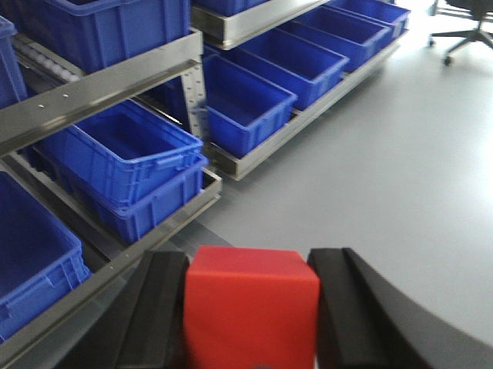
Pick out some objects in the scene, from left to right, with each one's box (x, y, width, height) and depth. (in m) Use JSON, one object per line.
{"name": "blue plastic crate", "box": [0, 172, 90, 172], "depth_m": 1.112}
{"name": "blue plastic crate", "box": [0, 17, 27, 91], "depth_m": 0.765}
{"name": "metal shelf rack", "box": [0, 30, 222, 339], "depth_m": 1.179}
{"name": "blue plastic crate", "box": [3, 0, 187, 72], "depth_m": 0.850}
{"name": "blue plastic crate", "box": [37, 101, 166, 106], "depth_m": 1.440}
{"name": "blue plastic crate", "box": [39, 151, 169, 93], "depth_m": 1.121}
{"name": "blue plastic crate", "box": [203, 56, 94, 102], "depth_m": 1.765}
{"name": "metal shelf rack", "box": [207, 40, 192, 141], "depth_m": 1.501}
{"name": "blue plastic crate", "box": [223, 29, 125, 81], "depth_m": 2.011}
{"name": "blue plastic crate", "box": [279, 22, 94, 49], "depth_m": 2.011}
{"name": "blue plastic crate", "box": [294, 6, 97, 50], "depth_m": 2.066}

